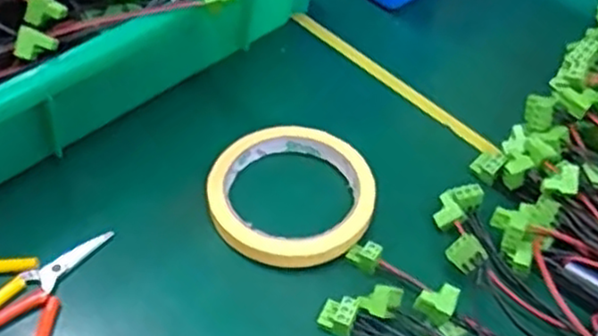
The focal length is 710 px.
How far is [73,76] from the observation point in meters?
0.376

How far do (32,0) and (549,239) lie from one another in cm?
31.0

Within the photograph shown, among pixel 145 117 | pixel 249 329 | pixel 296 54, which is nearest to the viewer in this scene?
pixel 249 329

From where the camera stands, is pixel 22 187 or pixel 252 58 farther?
pixel 252 58

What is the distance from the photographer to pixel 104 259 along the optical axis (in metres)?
0.386

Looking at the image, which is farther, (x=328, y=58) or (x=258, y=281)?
(x=328, y=58)

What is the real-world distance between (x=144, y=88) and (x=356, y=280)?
0.589 ft

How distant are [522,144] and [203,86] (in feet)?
0.675

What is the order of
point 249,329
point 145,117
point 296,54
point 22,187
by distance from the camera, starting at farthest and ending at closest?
point 296,54 → point 145,117 → point 22,187 → point 249,329

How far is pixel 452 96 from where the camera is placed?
58.5cm

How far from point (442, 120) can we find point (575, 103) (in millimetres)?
85

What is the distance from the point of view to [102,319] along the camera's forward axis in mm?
363

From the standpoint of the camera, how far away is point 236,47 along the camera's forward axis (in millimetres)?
489

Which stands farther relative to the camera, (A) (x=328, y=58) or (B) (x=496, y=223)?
(A) (x=328, y=58)

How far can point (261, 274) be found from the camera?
39.0 centimetres

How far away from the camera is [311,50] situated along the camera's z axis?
0.505m

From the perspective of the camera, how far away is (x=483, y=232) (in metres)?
0.415

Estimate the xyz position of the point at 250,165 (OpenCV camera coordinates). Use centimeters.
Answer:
(-3.0, -0.2, 43.6)

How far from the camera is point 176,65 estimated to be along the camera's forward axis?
453 mm

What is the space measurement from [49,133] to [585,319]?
1.019 ft

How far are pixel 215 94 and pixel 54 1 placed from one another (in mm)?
122

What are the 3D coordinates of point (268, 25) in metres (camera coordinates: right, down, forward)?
(-0.022, -0.100, 0.502)

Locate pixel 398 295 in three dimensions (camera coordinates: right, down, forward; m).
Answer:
(0.051, 0.065, 0.362)
